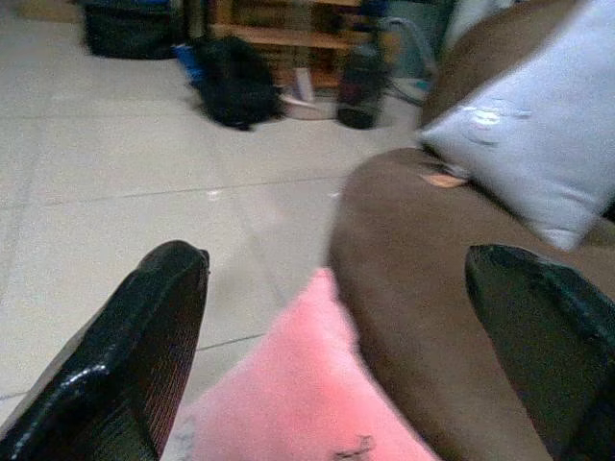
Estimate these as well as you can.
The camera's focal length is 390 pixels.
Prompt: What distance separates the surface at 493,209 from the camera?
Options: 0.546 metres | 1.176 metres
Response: 0.546 metres

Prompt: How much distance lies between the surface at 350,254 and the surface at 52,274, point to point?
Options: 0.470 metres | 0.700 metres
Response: 0.700 metres

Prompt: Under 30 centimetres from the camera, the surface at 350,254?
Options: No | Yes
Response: No

